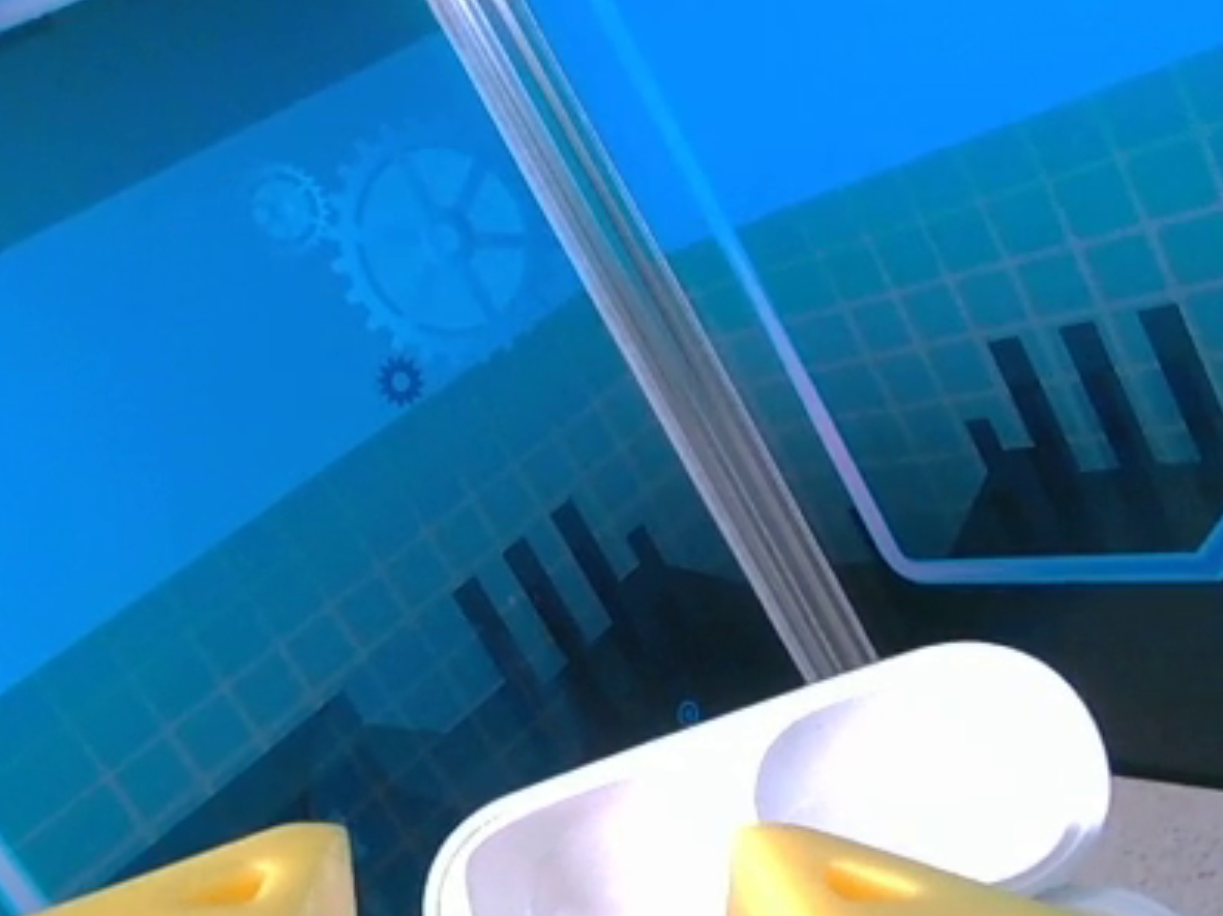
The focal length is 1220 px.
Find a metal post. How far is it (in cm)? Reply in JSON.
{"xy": [578, 206], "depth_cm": 79.3}
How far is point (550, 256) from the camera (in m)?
0.801
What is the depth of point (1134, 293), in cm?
58.2
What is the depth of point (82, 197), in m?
0.648
